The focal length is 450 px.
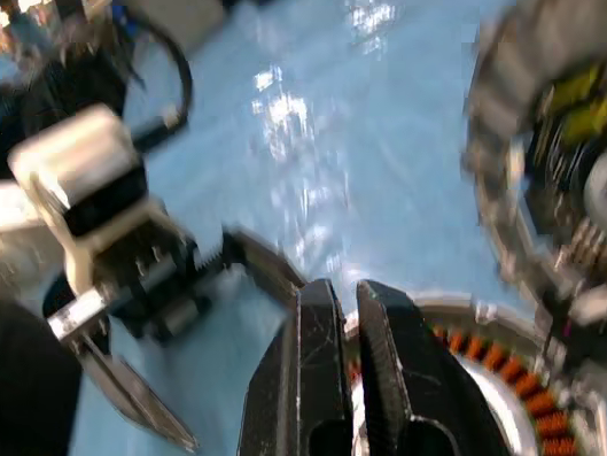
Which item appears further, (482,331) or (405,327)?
(482,331)

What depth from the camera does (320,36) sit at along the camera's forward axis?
19.11 inches

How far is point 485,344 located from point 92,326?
0.549ft

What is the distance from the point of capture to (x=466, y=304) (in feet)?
0.47

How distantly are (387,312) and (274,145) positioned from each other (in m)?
0.30

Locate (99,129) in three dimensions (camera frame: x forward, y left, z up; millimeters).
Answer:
(191, 87, 42)

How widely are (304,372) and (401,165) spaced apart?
0.21m

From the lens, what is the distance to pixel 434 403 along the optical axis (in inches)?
2.39

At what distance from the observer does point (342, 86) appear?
378 millimetres

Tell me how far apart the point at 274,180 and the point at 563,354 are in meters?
0.24

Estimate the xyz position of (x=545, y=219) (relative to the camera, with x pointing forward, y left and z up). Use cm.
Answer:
(11.3, -6.0, 0.2)

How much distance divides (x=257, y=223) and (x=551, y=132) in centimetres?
21.0

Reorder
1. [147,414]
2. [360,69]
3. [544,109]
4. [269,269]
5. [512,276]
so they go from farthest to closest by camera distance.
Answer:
[360,69]
[269,269]
[147,414]
[512,276]
[544,109]

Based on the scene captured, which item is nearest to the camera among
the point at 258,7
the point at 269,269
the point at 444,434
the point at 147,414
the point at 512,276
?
the point at 444,434

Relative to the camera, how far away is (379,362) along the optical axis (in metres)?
0.07

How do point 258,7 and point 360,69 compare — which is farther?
point 258,7

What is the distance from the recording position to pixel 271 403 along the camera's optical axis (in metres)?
0.06

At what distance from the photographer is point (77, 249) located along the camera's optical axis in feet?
0.69

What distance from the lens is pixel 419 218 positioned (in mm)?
227

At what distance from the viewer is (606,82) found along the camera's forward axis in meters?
0.09

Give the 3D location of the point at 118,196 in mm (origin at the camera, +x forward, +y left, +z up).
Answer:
(200, 82, 14)

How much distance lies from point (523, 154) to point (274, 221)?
18.8cm

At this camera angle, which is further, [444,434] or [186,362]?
[186,362]
